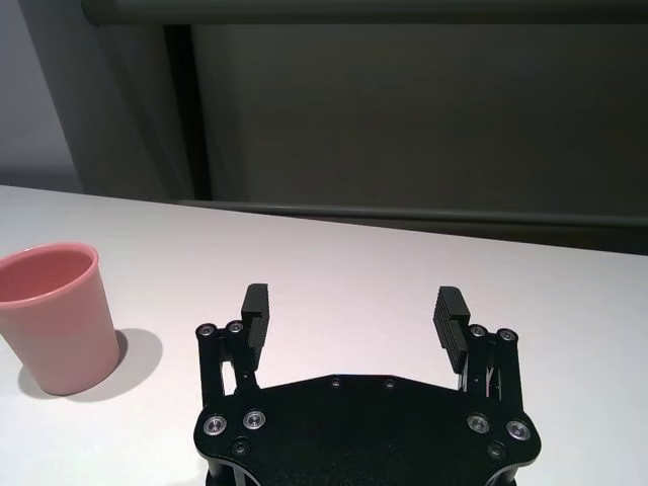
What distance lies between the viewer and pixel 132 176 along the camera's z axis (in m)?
0.75

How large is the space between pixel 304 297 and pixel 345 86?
24.40 inches

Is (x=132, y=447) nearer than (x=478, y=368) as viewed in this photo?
No

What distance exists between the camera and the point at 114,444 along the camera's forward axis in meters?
0.23

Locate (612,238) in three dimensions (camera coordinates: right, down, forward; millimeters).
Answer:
(653, -20, 904)

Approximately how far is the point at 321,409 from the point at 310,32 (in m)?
0.83

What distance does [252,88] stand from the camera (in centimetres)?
86.1

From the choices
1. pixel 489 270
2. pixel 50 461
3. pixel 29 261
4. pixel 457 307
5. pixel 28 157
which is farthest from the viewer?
pixel 28 157

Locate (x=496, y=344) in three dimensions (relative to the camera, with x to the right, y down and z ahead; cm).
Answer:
(6.0, 3.4, 14.0)

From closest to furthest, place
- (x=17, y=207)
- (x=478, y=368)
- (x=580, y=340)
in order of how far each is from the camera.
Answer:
(x=478, y=368)
(x=580, y=340)
(x=17, y=207)

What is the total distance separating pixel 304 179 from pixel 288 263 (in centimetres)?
58.7

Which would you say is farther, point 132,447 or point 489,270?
point 489,270

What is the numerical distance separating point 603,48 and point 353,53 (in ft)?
1.57

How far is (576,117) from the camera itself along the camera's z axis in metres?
0.83

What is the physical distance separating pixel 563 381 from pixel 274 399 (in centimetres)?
24.5

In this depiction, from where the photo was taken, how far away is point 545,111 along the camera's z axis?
2.710 feet

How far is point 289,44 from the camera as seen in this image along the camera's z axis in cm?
80.8

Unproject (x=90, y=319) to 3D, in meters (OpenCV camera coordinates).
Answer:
(-0.148, 0.045, 0.248)

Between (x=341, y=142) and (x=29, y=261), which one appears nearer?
(x=29, y=261)

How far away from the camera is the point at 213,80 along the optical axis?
2.873ft

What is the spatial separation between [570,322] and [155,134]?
0.81 m

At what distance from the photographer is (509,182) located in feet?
3.00

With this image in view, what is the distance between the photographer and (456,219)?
78.3 cm
